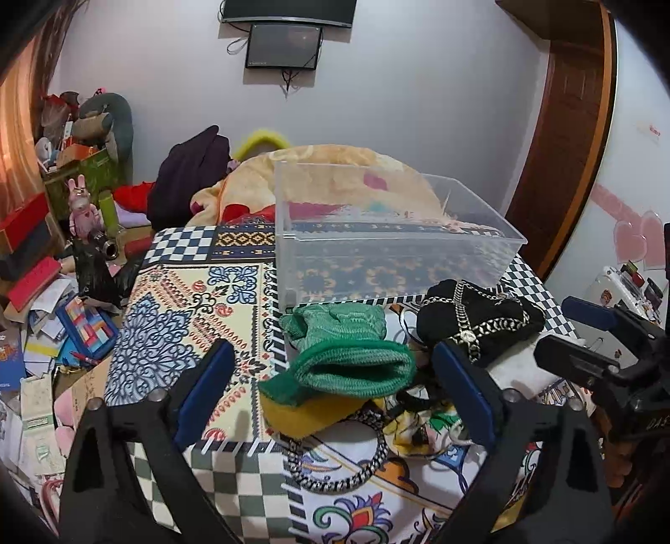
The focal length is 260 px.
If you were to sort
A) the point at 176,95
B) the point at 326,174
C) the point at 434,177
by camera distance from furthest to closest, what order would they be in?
the point at 176,95 → the point at 434,177 → the point at 326,174

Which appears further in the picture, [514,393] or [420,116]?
[420,116]

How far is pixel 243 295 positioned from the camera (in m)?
0.22

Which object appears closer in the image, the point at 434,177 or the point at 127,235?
the point at 434,177

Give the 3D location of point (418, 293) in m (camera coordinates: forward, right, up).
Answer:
(0.243, 0.081, -0.022)

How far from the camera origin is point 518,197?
1.86 meters

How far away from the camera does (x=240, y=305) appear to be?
8.35 inches

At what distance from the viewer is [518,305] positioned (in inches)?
5.37

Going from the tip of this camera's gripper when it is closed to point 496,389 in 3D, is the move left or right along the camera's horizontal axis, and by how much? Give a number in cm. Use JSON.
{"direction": "right", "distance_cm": 5.5}

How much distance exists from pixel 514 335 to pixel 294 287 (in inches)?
6.32

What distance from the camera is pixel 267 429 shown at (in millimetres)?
137

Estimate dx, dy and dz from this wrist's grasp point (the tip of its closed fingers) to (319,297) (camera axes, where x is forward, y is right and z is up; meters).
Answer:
(0.084, -0.013, 0.012)

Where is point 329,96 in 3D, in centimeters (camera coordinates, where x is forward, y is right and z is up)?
(128.3, -3.5, 103.2)

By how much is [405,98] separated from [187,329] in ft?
5.70

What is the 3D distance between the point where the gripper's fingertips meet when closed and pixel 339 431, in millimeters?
69

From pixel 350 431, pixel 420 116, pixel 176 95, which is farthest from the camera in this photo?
pixel 420 116

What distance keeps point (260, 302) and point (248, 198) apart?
504 mm

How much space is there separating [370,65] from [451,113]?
67.5 cm

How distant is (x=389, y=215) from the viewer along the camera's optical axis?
13.78 inches

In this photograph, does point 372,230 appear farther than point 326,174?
Yes

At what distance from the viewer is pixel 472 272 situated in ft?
0.78

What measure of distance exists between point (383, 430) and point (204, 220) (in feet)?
1.86

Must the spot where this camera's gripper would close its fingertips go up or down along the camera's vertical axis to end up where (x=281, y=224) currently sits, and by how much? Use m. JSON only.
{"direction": "up", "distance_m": 0.066}

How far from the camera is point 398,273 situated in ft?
0.70

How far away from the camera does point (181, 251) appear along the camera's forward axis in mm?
254

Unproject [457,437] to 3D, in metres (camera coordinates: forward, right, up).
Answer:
(0.127, 0.079, -0.109)

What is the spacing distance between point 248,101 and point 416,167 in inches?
48.17
